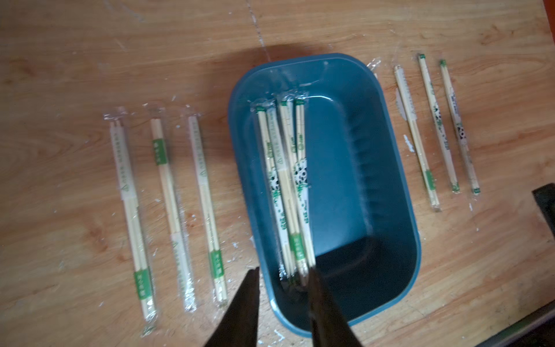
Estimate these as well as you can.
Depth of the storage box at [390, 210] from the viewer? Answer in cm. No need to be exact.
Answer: about 23 cm
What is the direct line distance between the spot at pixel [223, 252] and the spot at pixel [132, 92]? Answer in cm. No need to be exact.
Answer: about 20 cm
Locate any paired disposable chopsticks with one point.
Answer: [288, 185]
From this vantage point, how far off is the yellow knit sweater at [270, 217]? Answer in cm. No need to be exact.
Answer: no yellow knit sweater visible
